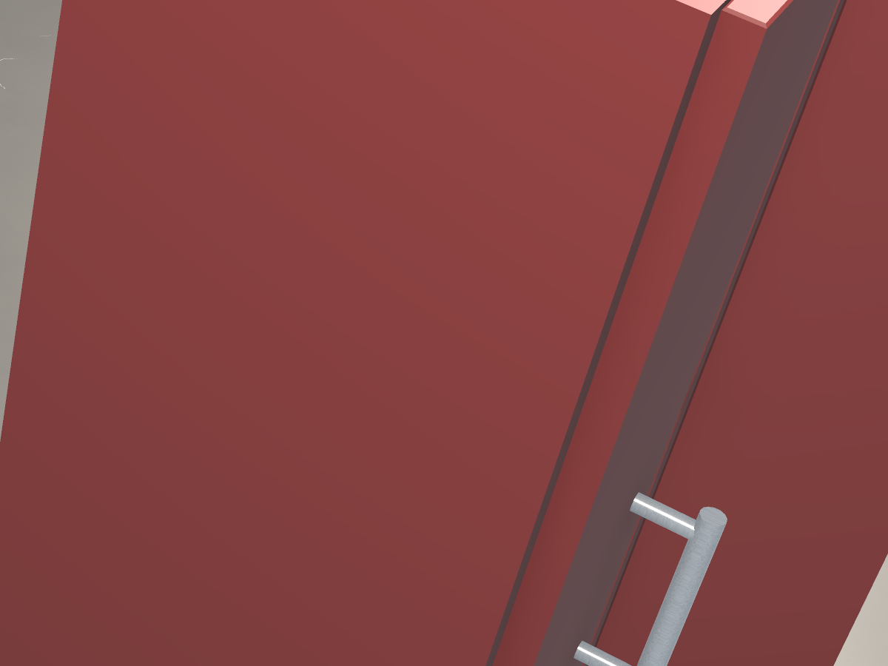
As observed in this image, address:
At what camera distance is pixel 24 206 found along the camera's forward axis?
4.592 feet

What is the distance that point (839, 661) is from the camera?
3.959 ft

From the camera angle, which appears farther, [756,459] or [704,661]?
[704,661]

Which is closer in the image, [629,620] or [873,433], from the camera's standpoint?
[873,433]

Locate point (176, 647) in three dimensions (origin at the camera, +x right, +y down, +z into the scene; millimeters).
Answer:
(-103, 121, 756)

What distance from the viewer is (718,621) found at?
3.229ft

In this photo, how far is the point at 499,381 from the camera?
0.636 meters

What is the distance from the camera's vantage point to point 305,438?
682mm

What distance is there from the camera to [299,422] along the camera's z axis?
0.680 meters

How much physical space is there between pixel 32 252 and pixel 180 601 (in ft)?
0.477

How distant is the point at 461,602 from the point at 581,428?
3.33 inches

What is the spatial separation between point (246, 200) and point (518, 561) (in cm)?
15.2

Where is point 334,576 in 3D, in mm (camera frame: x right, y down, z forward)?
(-39, 87, 705)

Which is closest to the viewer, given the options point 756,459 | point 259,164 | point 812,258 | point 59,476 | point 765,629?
point 259,164

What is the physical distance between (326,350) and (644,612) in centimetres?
37.5

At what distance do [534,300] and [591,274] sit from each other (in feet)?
0.075

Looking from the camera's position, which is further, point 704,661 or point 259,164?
point 704,661

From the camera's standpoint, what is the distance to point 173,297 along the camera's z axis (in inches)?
26.74

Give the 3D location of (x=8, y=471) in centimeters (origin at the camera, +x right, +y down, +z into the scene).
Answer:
(-16.6, 5.3, 75.3)

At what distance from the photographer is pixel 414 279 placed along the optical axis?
0.633 m

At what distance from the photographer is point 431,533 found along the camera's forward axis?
67.7 centimetres

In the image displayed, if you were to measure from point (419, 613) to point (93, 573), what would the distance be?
5.54 inches

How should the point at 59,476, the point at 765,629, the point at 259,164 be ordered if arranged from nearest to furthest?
the point at 259,164 < the point at 59,476 < the point at 765,629
